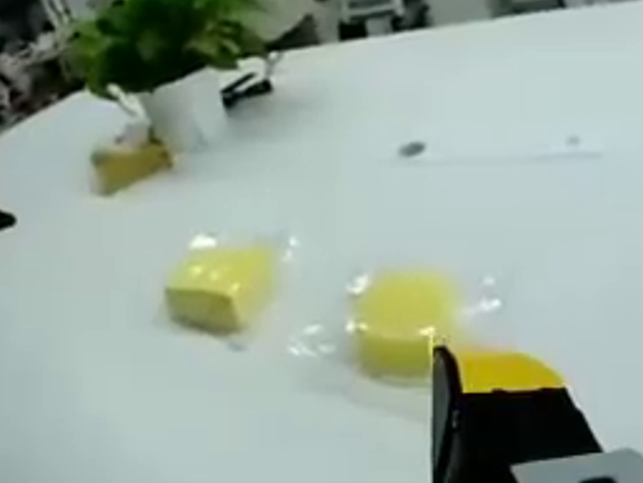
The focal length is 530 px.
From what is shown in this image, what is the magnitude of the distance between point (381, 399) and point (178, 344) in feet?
0.670

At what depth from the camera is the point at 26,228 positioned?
810 millimetres

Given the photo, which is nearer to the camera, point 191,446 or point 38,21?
point 191,446

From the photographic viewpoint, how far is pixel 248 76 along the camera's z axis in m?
1.195

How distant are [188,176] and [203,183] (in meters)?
0.055

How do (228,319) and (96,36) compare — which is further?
(96,36)

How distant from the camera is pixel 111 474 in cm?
35.0

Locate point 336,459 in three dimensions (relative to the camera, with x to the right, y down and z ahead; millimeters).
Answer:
(17, 144, 333)

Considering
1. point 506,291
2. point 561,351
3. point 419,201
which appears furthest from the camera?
point 419,201

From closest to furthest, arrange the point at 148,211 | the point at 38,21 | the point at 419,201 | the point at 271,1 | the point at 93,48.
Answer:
1. the point at 419,201
2. the point at 148,211
3. the point at 93,48
4. the point at 271,1
5. the point at 38,21

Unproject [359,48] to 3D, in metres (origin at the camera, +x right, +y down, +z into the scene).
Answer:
(0.101, -0.444, 1.192)

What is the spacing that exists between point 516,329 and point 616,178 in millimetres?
216

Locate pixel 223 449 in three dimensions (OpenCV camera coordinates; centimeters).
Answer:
(-6.1, 15.2, 35.9)

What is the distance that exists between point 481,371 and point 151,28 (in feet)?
2.756

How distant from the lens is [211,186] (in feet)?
2.496

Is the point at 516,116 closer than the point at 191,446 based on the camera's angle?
No

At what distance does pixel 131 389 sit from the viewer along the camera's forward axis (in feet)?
1.412

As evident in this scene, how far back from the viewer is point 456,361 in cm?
10.5

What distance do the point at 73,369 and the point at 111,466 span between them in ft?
0.476

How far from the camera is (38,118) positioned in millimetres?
1723

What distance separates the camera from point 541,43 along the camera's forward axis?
0.845 metres

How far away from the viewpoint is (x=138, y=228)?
2.297ft

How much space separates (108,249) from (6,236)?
288 millimetres
